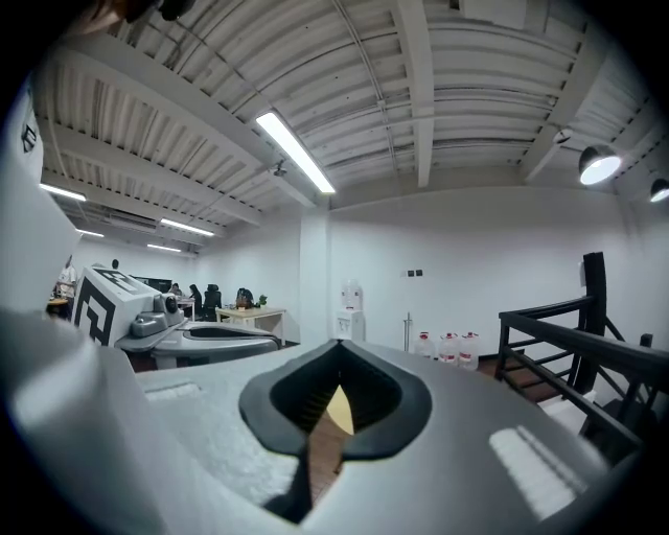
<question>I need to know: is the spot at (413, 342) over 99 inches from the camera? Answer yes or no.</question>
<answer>no</answer>
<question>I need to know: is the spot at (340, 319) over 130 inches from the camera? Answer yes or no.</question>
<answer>no</answer>
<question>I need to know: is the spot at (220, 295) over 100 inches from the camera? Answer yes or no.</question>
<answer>yes</answer>
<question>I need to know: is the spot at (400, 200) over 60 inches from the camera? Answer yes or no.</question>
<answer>yes</answer>
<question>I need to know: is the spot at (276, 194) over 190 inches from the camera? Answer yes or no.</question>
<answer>no</answer>
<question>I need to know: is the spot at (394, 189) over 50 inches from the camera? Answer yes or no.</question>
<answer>yes</answer>
